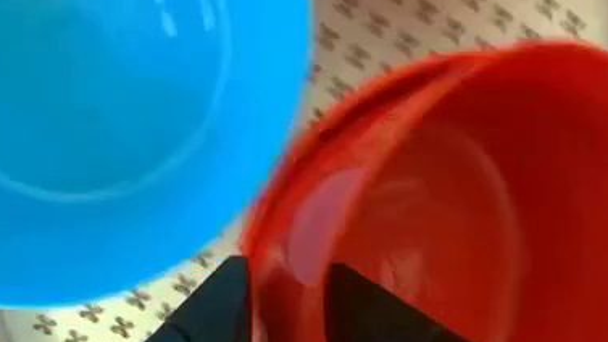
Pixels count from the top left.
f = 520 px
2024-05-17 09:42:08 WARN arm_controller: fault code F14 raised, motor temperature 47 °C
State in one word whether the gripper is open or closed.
Open
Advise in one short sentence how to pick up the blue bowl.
Grip it gently by the rim and keep it level while lifting.
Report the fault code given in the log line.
Fault code F14
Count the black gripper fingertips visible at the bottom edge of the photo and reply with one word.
Two
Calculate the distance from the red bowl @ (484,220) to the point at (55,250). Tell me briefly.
Somewhere around 4.9 inches.
